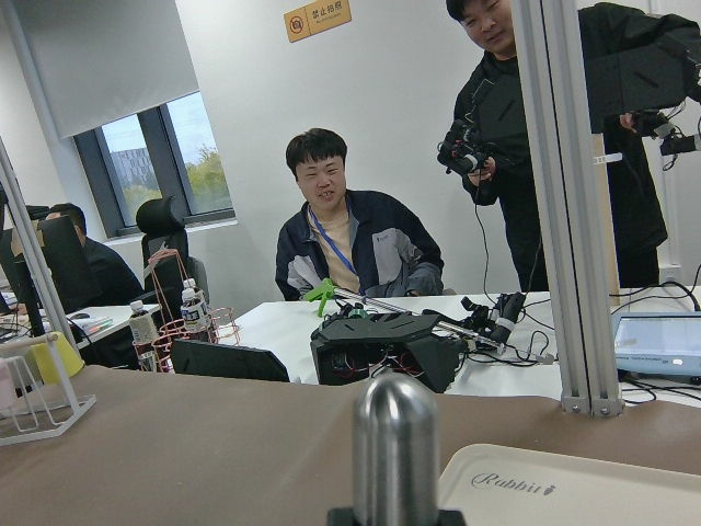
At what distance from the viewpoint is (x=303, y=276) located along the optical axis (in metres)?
1.82

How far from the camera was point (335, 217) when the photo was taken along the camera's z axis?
1.81 metres

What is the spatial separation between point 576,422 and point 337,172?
1.25 meters

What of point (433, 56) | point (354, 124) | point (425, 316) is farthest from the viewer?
point (354, 124)

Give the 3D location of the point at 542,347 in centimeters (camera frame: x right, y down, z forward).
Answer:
(39.9, 18.1, 105.9)

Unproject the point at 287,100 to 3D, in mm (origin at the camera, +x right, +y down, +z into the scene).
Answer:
(-366, -919, 2888)

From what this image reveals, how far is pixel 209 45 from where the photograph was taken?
2993mm

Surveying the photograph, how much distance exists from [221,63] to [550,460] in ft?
9.77

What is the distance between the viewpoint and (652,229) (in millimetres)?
1491

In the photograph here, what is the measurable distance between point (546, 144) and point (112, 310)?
7.081 ft

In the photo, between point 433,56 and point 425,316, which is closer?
point 425,316

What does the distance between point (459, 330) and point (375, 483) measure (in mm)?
996

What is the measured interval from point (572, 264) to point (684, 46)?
0.69 m

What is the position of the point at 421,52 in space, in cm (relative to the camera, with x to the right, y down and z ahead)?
(34.0, -102.6, 248.2)

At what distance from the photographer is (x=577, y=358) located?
0.62 m

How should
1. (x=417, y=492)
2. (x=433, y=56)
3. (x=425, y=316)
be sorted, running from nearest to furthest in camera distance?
(x=417, y=492), (x=425, y=316), (x=433, y=56)

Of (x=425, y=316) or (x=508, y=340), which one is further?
(x=508, y=340)

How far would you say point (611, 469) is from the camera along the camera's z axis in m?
0.53

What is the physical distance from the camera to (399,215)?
6.064ft

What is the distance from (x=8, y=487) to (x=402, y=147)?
2268 millimetres

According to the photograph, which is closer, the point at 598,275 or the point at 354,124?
the point at 598,275

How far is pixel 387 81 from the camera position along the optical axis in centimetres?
260.2

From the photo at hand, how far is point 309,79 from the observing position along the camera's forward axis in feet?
9.14
